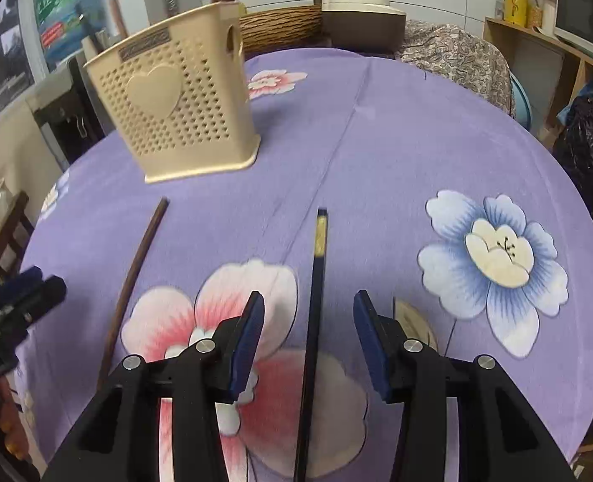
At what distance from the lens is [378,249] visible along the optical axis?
6.44 inches

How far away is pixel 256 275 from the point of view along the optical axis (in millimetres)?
164

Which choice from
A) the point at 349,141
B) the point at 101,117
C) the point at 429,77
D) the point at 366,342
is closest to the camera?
the point at 366,342

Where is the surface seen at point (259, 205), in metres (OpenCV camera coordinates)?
(-0.030, -0.028, 0.202)

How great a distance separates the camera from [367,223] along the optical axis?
178 millimetres

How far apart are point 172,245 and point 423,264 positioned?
0.18m

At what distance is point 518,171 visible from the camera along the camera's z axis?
192 mm

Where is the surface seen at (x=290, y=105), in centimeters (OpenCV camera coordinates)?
(-1.0, -18.1, 31.1)

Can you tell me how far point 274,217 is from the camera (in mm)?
192

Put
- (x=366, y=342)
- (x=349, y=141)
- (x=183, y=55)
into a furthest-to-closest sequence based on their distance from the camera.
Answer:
1. (x=349, y=141)
2. (x=183, y=55)
3. (x=366, y=342)

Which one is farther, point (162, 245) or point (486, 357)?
point (162, 245)

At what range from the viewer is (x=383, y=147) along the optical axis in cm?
23.2

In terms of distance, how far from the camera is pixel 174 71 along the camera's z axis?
151 mm

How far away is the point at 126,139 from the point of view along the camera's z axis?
0.667 ft

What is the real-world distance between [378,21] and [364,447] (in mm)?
752

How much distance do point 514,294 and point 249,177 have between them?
0.770 ft

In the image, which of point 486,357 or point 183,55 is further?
point 183,55

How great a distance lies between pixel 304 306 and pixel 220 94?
169 mm

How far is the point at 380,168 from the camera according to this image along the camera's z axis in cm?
21.2

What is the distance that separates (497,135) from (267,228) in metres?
0.31

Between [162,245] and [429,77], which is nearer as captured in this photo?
[162,245]

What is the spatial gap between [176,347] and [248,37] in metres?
0.81

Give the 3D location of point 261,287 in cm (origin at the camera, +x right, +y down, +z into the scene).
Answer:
(-2.2, 2.9, 15.8)
